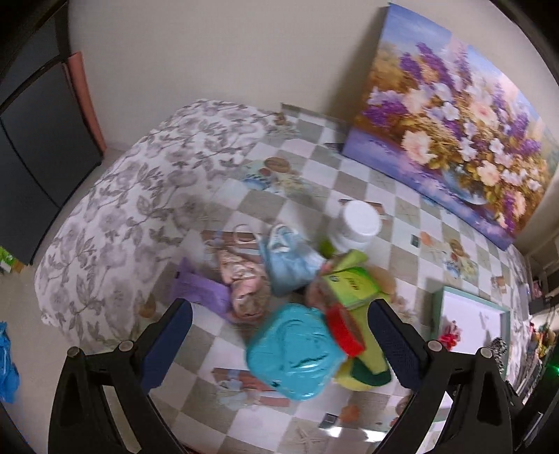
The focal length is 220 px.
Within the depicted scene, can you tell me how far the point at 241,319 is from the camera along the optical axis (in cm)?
23.8

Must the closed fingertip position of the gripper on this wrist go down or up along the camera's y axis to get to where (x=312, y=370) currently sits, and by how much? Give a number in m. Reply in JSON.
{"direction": "down", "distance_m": 0.081}

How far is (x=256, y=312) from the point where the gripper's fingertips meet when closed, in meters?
0.137

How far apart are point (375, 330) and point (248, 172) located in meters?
0.352

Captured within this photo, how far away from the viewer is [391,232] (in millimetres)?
349

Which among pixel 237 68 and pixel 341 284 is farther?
pixel 237 68

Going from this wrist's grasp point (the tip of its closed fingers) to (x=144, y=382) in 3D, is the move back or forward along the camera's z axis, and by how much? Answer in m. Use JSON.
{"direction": "back", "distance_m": 0.077}

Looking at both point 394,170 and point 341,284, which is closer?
point 341,284

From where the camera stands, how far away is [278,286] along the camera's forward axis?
0.275m

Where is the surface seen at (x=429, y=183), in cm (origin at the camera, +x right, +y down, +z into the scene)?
(34.2, -12.8, 38.6)

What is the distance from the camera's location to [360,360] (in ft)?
0.602

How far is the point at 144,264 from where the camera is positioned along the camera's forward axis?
0.923 feet

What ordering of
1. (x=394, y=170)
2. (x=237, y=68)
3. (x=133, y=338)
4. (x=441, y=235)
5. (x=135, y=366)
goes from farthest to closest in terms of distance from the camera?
(x=237, y=68) > (x=394, y=170) > (x=441, y=235) > (x=133, y=338) > (x=135, y=366)

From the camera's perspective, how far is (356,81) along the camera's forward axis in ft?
1.241

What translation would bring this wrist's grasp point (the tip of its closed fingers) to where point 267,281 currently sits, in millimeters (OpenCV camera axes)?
(-14, 21, 153)

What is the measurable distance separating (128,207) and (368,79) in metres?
0.523

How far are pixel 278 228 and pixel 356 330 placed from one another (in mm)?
170

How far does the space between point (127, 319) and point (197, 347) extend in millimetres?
116

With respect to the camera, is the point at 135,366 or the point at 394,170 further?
the point at 394,170

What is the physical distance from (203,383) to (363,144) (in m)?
0.508

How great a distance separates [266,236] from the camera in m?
0.322

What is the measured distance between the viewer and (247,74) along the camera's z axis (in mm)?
452

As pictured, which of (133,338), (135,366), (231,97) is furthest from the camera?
(231,97)

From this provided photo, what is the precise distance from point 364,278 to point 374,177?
0.265 metres

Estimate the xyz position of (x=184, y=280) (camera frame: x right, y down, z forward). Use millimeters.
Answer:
(-113, 49, 239)

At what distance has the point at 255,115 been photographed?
1.618 ft

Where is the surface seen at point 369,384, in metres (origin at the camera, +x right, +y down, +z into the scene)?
(0.093, 0.148, 0.169)
